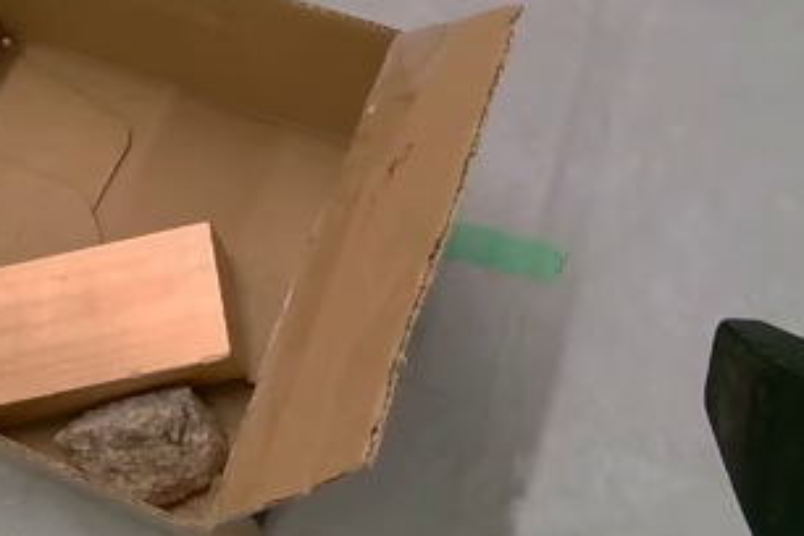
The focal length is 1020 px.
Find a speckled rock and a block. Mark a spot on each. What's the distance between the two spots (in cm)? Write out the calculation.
Speckled rock: pixel (151, 445), depth ≈ 40.8 cm
Block: pixel (88, 327), depth ≈ 42.1 cm
Gap in the image plane ≈ 5.3 cm
Depth gap = 42.1 − 40.8 = 1.3 cm
Total distance = √(gap in the image plane² + depth gap²) = √(5.3² + 1.3²) = 5.5 cm
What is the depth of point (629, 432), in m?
0.422
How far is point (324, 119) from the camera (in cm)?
47.9
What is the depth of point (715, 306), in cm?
44.5
